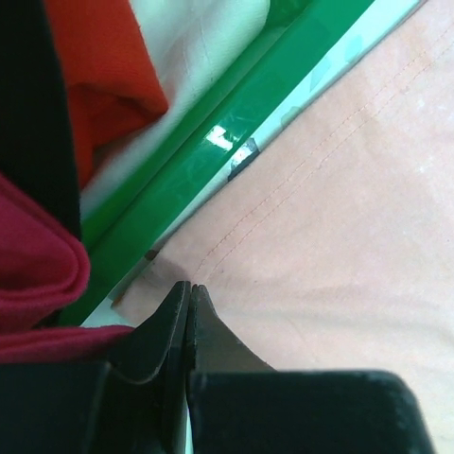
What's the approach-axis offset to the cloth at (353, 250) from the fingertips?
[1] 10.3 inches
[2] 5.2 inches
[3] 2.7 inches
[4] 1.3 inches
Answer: 4
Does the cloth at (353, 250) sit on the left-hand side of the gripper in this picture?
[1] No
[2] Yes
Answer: 1
